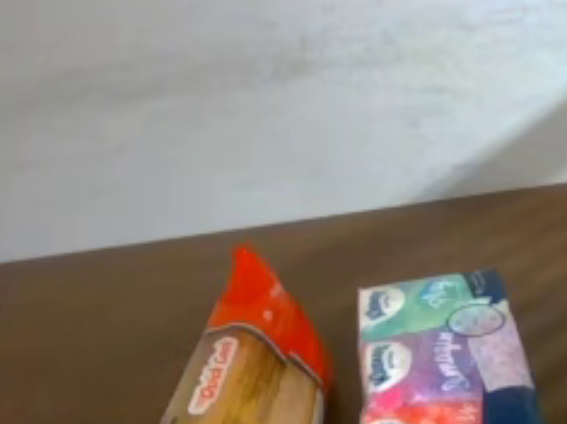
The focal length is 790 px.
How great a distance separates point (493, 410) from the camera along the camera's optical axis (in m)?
0.290

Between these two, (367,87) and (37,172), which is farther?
(37,172)

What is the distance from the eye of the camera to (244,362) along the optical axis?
1.204 ft

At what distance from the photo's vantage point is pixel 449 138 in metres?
0.601

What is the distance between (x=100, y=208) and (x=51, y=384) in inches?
8.07

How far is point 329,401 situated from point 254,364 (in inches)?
2.60

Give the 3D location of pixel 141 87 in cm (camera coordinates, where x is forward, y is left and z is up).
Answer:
(64.4, 10.0, 9.1)

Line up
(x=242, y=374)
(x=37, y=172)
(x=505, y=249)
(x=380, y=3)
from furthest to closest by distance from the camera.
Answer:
(x=37, y=172) → (x=380, y=3) → (x=505, y=249) → (x=242, y=374)

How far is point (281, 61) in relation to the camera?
609mm

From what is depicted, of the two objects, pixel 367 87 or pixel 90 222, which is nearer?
pixel 367 87

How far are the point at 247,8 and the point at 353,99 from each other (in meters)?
0.097

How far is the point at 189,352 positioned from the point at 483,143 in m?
0.267

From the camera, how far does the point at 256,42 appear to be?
1.994ft

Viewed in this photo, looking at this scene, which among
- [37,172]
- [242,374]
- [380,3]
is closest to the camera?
[242,374]

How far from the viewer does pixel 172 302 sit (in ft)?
1.911

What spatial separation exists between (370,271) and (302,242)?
86mm

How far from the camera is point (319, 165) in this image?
2.083 ft

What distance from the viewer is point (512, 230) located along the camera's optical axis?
0.542 m

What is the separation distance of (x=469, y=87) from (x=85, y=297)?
1.065ft

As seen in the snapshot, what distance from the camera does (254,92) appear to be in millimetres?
624

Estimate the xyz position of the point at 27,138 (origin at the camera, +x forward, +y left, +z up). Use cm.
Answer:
(68.5, 19.1, 5.4)

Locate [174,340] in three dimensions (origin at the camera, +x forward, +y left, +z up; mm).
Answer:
(533, 67, -84)

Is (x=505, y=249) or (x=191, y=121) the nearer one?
(x=505, y=249)
